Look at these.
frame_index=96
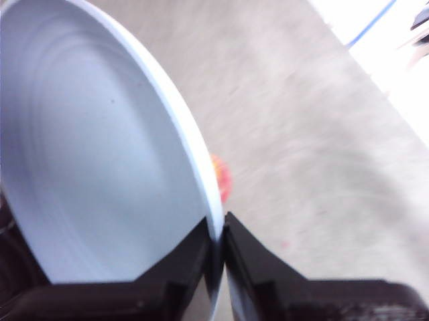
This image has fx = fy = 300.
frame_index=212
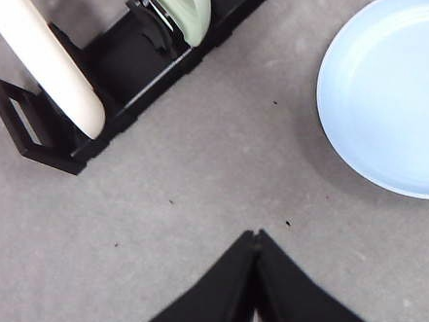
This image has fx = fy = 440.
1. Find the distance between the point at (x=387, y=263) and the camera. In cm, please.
Maybe 36.0 cm.
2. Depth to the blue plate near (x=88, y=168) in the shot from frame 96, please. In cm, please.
Somewhere near 17.8 cm.
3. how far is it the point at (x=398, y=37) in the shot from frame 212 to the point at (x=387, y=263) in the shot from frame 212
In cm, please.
They're about 21.1 cm apart.
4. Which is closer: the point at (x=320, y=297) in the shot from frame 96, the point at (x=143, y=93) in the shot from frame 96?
It looks like the point at (x=320, y=297) in the shot from frame 96 is nearer.
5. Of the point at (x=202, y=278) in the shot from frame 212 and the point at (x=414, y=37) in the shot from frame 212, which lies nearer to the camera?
The point at (x=202, y=278) in the shot from frame 212 is closer.
